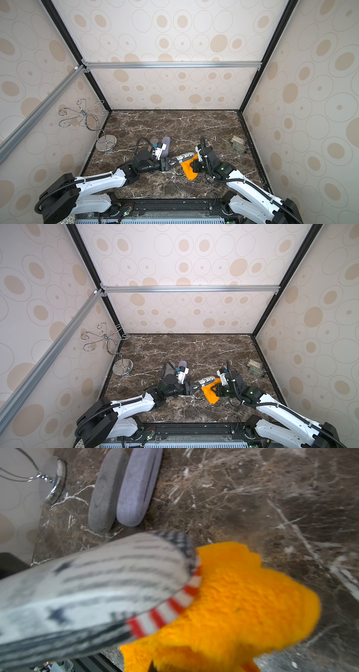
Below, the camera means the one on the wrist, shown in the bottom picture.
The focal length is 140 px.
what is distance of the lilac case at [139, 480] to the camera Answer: 230mm.
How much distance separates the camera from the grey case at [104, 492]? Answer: 277mm.
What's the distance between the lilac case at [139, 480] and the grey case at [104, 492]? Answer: 94mm.
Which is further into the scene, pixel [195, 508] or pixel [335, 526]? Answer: Pixel [195, 508].
